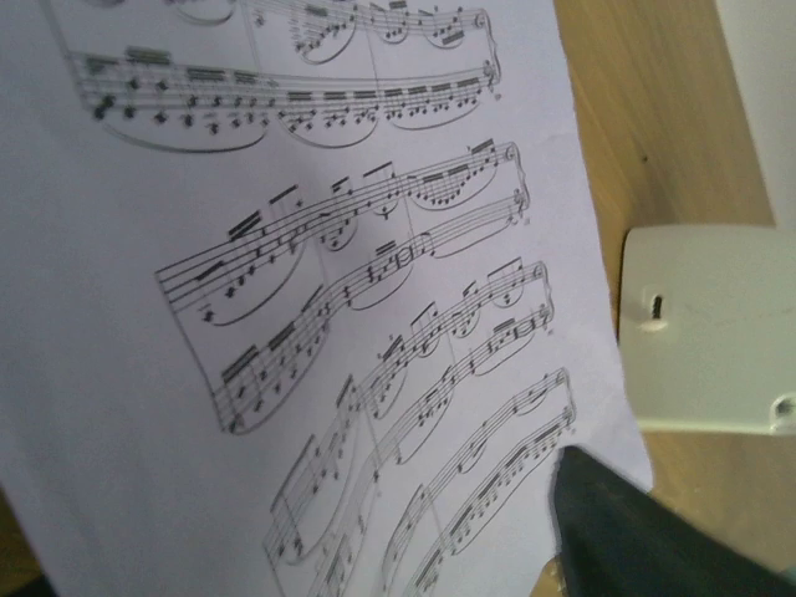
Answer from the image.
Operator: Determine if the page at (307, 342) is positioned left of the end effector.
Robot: yes
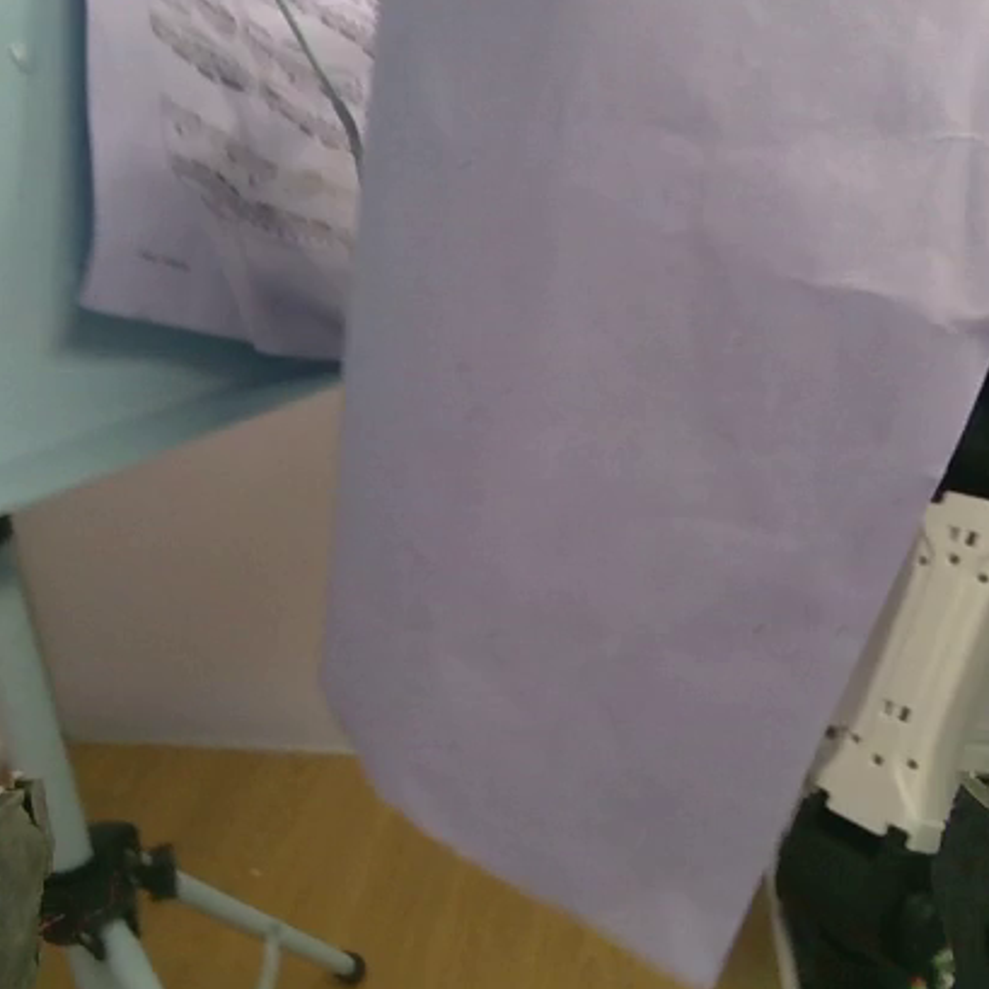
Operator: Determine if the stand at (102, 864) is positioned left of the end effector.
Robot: yes
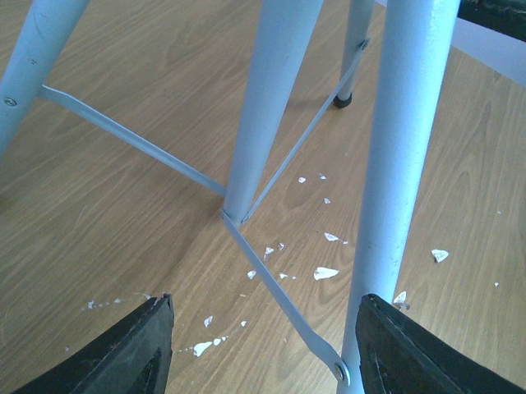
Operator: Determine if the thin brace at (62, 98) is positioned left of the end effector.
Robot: yes
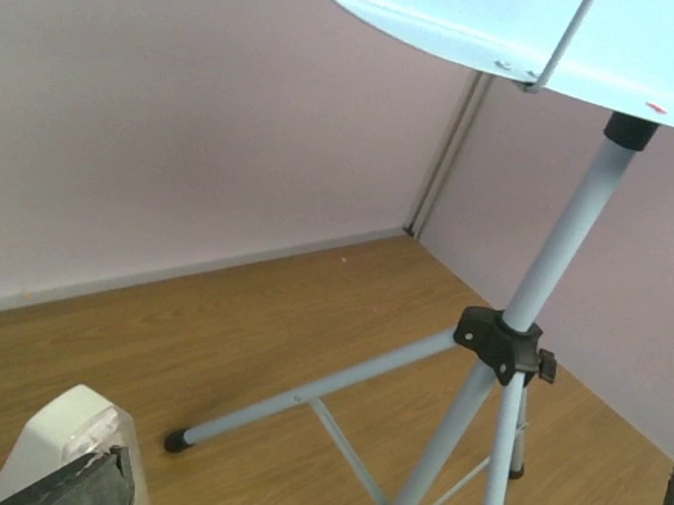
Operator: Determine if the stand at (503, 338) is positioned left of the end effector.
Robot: no
